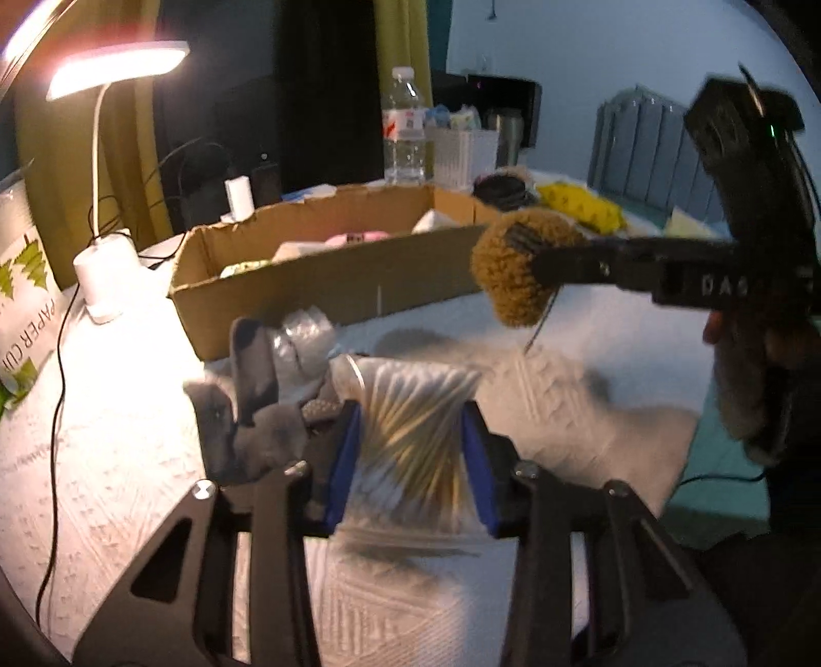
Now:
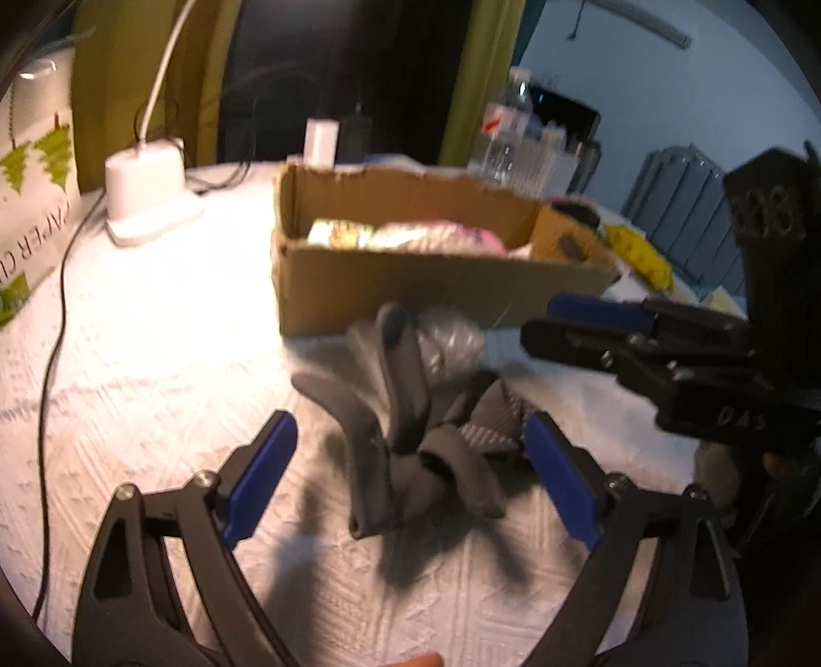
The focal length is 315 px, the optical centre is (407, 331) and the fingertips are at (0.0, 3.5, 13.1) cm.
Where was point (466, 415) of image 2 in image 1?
[317, 392]
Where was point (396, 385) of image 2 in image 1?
[242, 373]
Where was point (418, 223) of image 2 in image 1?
[316, 242]
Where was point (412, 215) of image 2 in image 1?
[308, 237]
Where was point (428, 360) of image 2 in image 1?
[279, 352]
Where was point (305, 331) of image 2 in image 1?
[214, 353]
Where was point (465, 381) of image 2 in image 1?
[325, 364]
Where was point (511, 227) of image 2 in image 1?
[408, 218]
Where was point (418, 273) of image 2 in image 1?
[277, 282]
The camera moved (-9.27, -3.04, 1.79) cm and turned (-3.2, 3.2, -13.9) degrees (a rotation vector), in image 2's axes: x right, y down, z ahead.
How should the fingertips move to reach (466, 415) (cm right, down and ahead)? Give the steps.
In image 1: (317, 392)
Lens distortion: small
Without the rotation = (317, 392) rotated by (3.2, -3.2, 13.9) degrees = (288, 349)
Disparity in x = 288 - 466 = -178 px
Pixels from centre = 288 - 407 = -119 px
Depth = (focal length × move right - pixels from centre × move ahead) / disparity = (315 × (-9.27) - (-119) × 1.79) / (-178) = (-2920.05 - (-213.01)) / (-178) = -2707.04 / (-178) = 15.2 cm
Right of the camera ≈ 2.9 cm
Down from the camera ≈ 4.2 cm
Offset = (right, down, depth) - fingertips = (2.9, 4.2, 15.2) - (0.0, 3.5, 13.1) = (2.9, 0.7, 2.1) cm
Between the fingers? no
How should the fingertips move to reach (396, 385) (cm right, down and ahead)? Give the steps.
In image 1: (242, 373)
Lens distortion: too large to triangulate
Depth by eye ≈ 12.7 cm
Right of the camera = (x - centre x) × depth / focal length = (396 - 407) × 12.7 / 315 = -0.4 cm
Down from the camera = (y - centre y) × depth / focal length = (385 - 331) × 12.7 / 315 = 2.2 cm
Offset = (right, down, depth) - fingertips = (-0.4, 2.2, 12.7) - (0.0, 3.5, 13.1) = (-0.4, -1.3, -0.4) cm
Between the fingers? maybe
